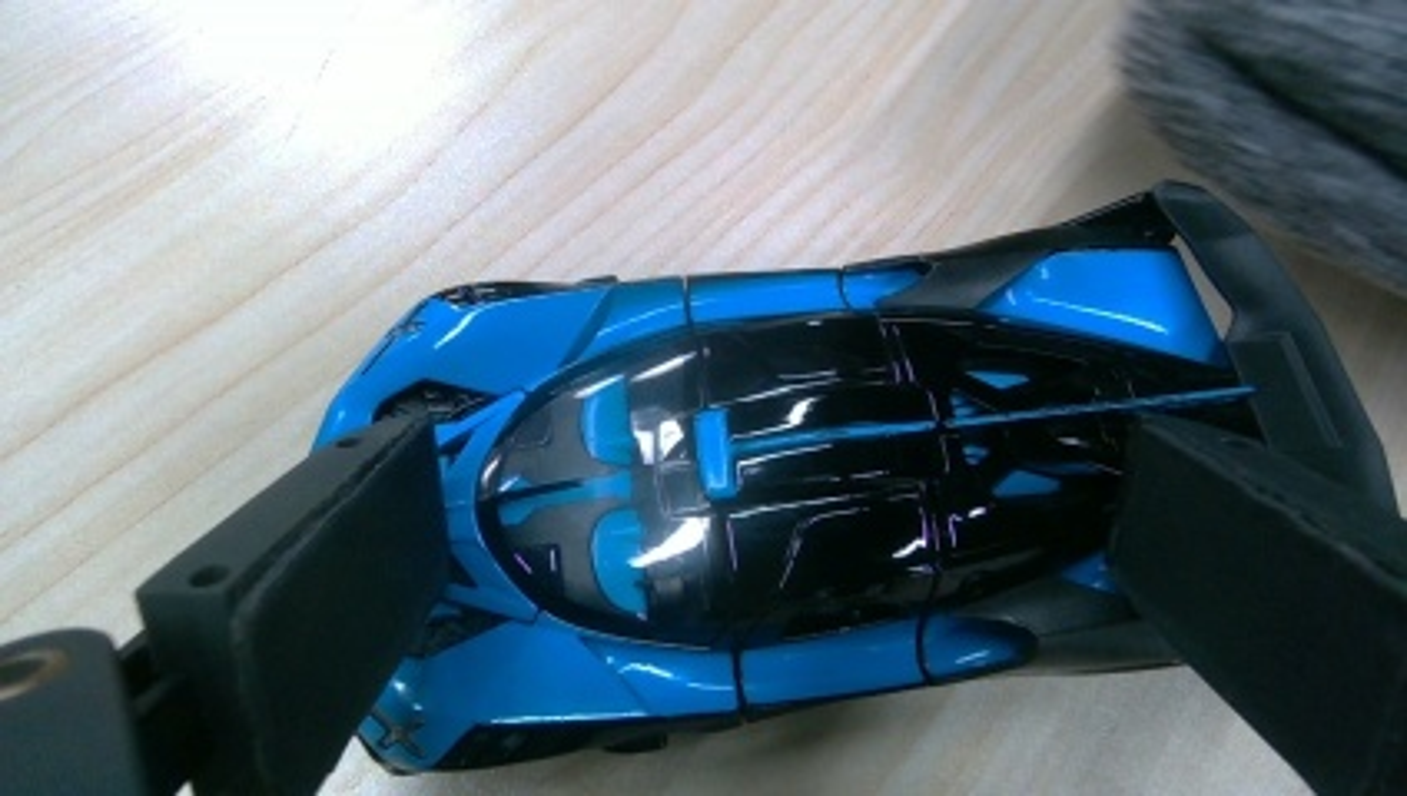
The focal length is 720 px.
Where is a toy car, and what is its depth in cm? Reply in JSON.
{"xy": [784, 462], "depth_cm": 9.4}
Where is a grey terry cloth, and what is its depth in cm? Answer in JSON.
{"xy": [1269, 81], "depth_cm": 12.3}
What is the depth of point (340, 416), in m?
0.094
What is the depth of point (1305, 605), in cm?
6.1
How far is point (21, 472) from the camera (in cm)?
12.0
